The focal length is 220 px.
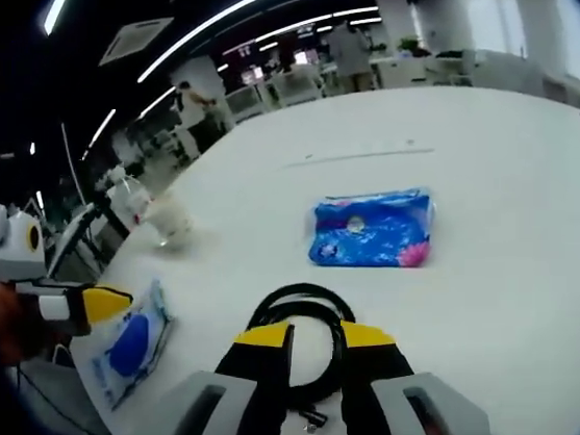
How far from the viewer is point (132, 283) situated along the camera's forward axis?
1.092 feet

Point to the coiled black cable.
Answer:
[304,320]

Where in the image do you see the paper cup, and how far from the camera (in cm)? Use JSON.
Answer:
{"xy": [171, 225], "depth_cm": 32.8}

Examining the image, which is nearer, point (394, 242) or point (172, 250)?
point (394, 242)

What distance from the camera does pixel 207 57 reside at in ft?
11.516

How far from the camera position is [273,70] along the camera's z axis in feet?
9.410

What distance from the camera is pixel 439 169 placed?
27.0 centimetres

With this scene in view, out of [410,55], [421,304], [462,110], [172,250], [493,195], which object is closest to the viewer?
[421,304]

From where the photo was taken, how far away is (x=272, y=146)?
56.4 centimetres

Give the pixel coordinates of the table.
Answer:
(507, 188)

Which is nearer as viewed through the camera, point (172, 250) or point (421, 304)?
point (421, 304)

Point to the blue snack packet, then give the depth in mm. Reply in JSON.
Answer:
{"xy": [372, 229], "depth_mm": 224}

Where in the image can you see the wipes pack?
(128, 351)

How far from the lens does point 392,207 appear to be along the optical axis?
22.0 cm

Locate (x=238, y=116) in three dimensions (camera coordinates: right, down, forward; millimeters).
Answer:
(-672, -1293, 2566)

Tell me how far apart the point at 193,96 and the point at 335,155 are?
3281mm

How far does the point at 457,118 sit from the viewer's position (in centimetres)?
37.6

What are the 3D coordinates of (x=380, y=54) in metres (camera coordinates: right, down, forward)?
(1.490, -2.842, 2.805)

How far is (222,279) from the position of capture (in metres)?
0.263

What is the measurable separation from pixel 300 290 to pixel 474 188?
10.21 inches

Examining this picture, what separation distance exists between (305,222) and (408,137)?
0.912ft

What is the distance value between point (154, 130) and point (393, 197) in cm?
512.7
